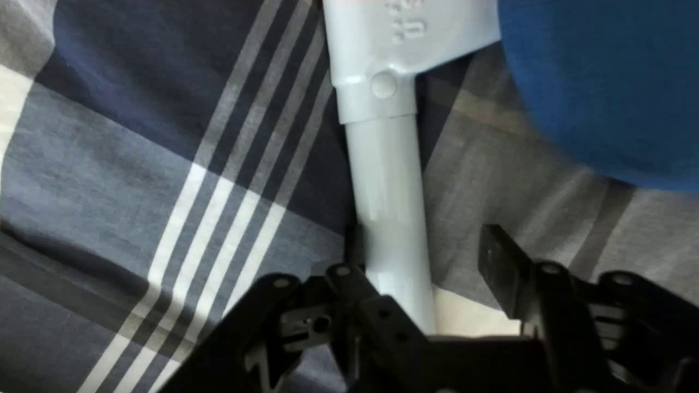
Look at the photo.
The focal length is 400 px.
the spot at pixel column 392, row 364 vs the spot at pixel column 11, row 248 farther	spot at pixel column 11, row 248
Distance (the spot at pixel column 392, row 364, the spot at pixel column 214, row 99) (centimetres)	12.0
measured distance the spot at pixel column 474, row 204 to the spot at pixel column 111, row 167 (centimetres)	14.8
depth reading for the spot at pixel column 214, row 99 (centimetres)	15.4
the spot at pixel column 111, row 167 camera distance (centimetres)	15.2
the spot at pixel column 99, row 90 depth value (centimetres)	14.9
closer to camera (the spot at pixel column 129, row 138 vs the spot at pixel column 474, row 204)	spot at pixel column 129, row 138
